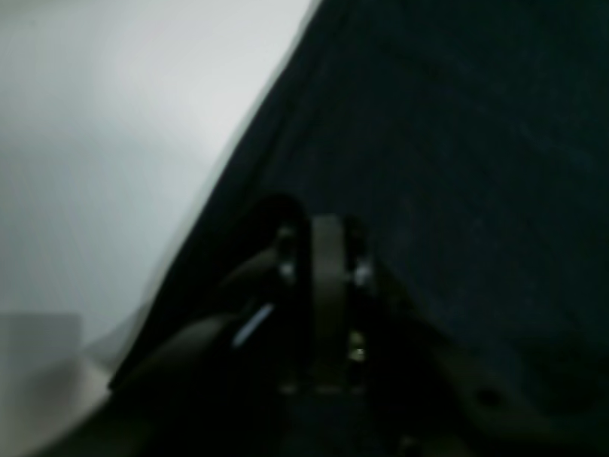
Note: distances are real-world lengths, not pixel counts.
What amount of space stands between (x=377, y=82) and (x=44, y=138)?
14.6 centimetres

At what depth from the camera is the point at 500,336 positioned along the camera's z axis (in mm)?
163

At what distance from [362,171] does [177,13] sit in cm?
11.4

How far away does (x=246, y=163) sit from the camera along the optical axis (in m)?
0.176

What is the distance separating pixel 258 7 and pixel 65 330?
16.5 centimetres

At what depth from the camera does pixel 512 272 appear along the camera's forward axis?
0.170m

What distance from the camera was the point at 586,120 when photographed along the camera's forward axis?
0.193 m

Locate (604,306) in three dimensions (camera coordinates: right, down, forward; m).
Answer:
(0.130, 0.034, 0.170)

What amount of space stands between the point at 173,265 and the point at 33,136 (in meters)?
0.082

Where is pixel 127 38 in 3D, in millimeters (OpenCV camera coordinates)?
(-80, -85, 190)

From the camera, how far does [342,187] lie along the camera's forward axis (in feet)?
0.573

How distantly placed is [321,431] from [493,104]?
16.3cm

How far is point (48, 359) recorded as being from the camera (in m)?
0.152

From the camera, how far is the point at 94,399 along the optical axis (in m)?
0.149

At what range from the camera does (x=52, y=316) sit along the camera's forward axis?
6.14 inches

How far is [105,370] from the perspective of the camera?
0.151 m

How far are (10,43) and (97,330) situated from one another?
0.135 m

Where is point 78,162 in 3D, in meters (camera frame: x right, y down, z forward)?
(-0.093, -0.027, 0.173)
